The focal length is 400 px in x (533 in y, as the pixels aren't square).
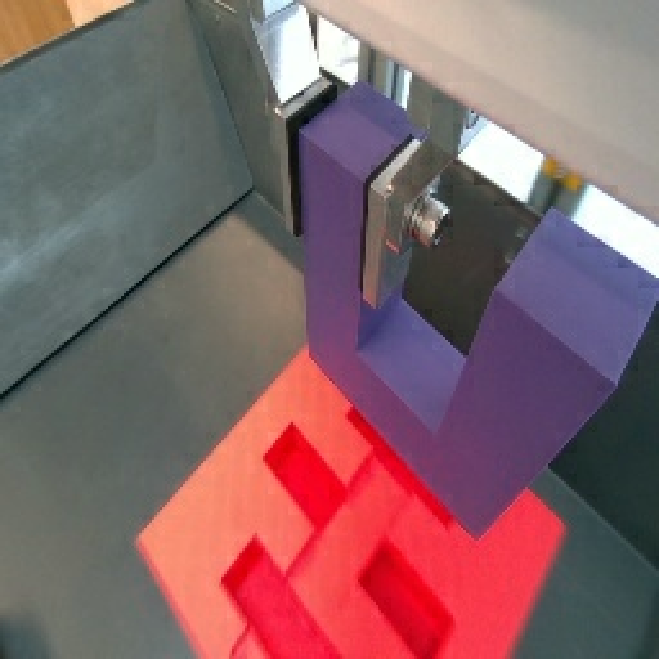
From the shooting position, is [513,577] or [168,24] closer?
[513,577]

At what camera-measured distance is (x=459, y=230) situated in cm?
36.8

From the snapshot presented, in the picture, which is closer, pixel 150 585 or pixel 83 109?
pixel 150 585

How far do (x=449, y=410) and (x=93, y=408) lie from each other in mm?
384

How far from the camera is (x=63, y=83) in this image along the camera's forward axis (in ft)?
1.440

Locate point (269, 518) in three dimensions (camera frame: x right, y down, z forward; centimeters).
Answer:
(-4.1, 10.9, 30.6)

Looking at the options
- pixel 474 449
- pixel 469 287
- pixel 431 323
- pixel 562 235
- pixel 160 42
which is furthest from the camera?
pixel 160 42

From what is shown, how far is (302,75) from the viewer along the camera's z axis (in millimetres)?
127

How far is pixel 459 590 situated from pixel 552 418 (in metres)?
0.217

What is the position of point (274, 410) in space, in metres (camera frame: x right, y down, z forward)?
(-0.041, 0.053, 0.346)

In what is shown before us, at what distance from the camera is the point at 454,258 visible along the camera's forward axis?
14.98 inches

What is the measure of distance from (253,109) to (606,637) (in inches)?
20.87

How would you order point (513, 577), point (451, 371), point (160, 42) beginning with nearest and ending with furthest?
point (451, 371) < point (513, 577) < point (160, 42)

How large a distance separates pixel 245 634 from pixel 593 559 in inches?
11.51

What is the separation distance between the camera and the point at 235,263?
491 millimetres

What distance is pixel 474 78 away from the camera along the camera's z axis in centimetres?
6.8

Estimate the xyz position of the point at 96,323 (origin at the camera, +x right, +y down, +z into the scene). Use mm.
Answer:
(-256, -5, 453)

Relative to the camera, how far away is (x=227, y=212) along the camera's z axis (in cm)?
53.1

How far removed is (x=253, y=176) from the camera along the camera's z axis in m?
0.541

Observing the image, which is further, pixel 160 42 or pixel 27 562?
pixel 160 42

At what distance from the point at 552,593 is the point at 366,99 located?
34.4 cm

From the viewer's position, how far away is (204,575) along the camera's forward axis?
0.288 meters

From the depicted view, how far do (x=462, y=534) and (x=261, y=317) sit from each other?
264 millimetres
